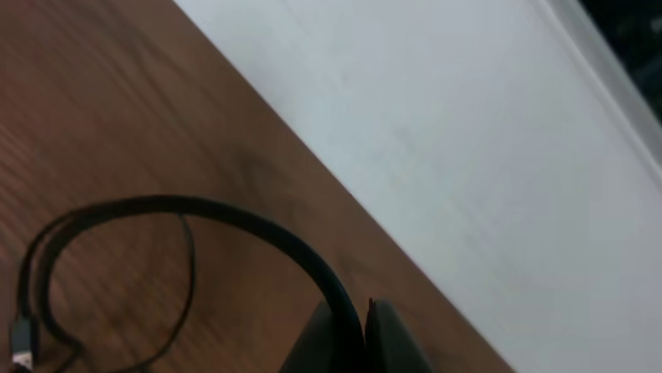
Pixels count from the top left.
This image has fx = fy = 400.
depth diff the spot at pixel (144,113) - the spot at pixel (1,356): 14.5 centimetres
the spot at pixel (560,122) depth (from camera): 42.3 centimetres
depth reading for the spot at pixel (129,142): 45.1 centimetres
